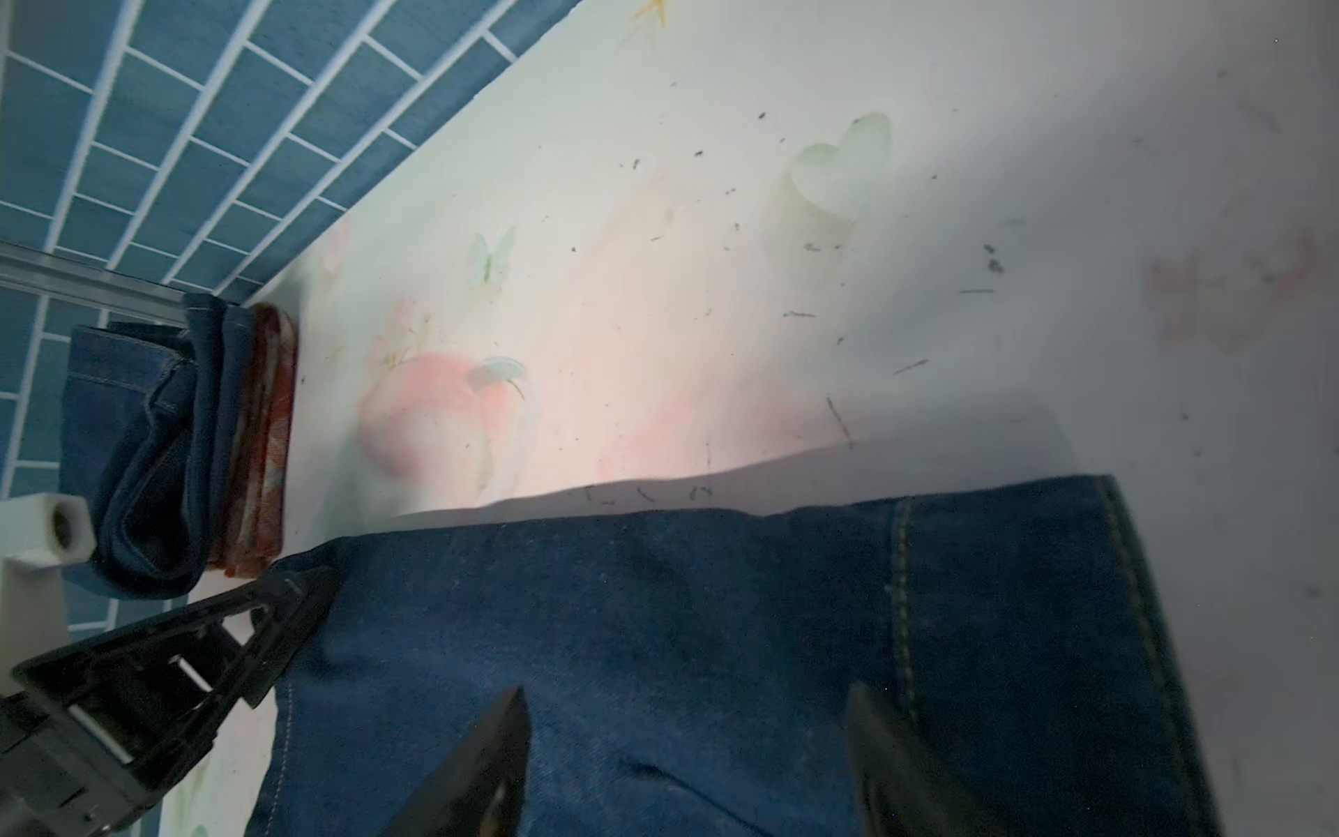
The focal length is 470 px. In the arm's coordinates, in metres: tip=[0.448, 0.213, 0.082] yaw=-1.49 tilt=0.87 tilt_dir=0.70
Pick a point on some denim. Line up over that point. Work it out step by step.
Denim: at (685, 635)
Where the gripper would land: (754, 668)
Offset right in the picture ≈ -0.023 m
Offset up in the picture ≈ 0.005 m
Picture right, in the arm's axes = (cos(yaw), sin(yaw)) = (cos(-1.49), sin(-1.49)) = (0.081, -0.997)
Picture up, in the arm's axes = (-sin(yaw), cos(yaw)) = (0.997, 0.081)
Move = offset right × picture right + offset up × picture up = -0.023 × (0.081, -0.997) + 0.005 × (0.997, 0.081) = (0.003, 0.023) m
New position = tip + move = (0.448, 0.213) + (0.003, 0.023) = (0.451, 0.236) m
Length of the move = √(0.003² + 0.023²) = 0.023 m
Already lined up (within 0.02 m)? 0.023 ≥ 0.02, so no
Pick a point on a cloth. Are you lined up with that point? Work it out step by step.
Cloth: at (248, 545)
Where the gripper would land: (754, 668)
Offset right in the picture ≈ -0.443 m
Offset up in the picture ≈ 0.032 m
Picture right, in the arm's axes = (cos(yaw), sin(yaw)) = (cos(-1.49), sin(-1.49)) = (0.081, -0.997)
Picture up, in the arm's axes = (-sin(yaw), cos(yaw)) = (0.997, 0.081)
Move = offset right × picture right + offset up × picture up = -0.443 × (0.081, -0.997) + 0.032 × (0.997, 0.081) = (-0.004, 0.444) m
New position = tip + move = (0.448, 0.213) + (-0.004, 0.444) = (0.444, 0.657) m
Length of the move = √((-0.004)² + 0.444²) = 0.444 m
Lined up (within 0.02 m)? 0.444 ≥ 0.02, so no
